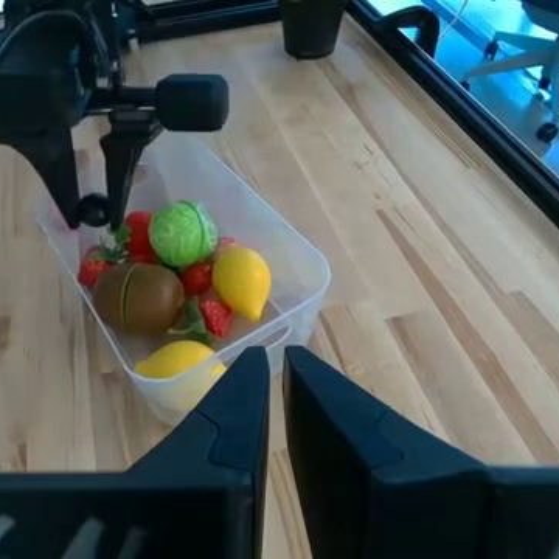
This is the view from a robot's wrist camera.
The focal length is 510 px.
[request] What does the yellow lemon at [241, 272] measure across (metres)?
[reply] ~0.040 m
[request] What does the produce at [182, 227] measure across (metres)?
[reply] ~0.046 m
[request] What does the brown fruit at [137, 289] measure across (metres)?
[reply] ~0.066 m
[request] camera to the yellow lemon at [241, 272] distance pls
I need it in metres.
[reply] ~0.329 m
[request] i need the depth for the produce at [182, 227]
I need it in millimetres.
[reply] ~369 mm
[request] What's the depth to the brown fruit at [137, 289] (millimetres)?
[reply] ~354 mm
